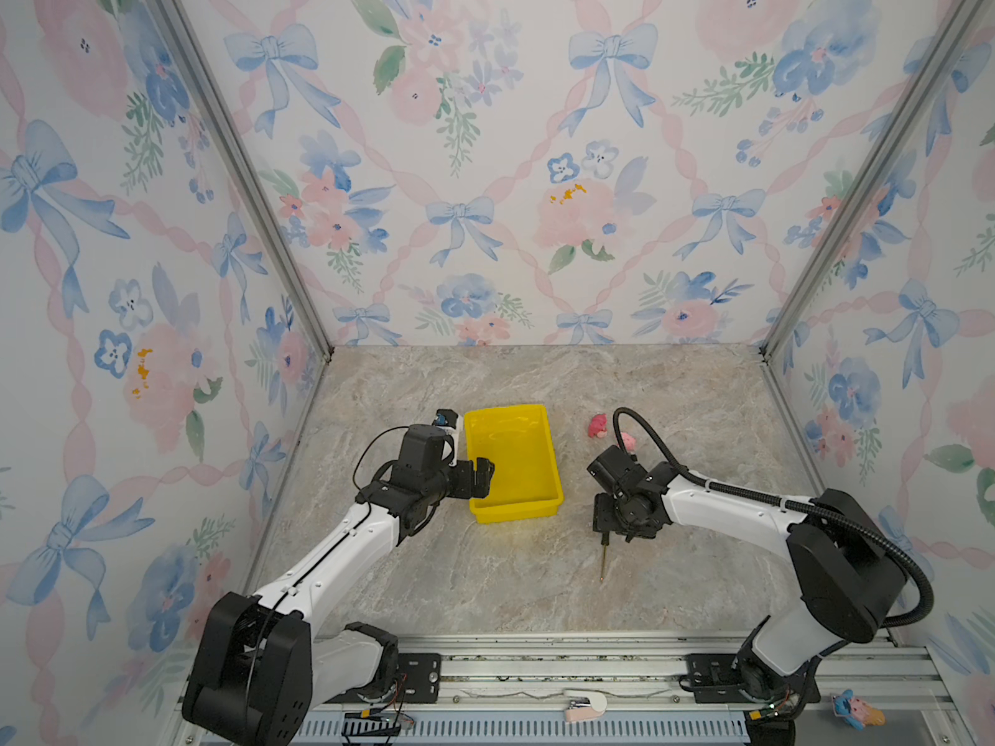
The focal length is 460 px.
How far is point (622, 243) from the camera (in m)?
1.026
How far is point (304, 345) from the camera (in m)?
1.175
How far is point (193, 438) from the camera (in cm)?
75.4
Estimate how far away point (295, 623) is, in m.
0.424
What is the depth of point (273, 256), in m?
1.006
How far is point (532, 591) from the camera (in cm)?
84.7
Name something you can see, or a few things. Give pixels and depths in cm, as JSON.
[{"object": "white pink clip", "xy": [584, 705], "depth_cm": 71.7}, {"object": "dark pink small toy", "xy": [598, 427], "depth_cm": 103.0}]
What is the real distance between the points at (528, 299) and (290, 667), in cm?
90.3
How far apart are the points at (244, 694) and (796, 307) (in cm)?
123.6
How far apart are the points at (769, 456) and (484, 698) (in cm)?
75.6
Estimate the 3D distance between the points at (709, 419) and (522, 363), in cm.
47.4
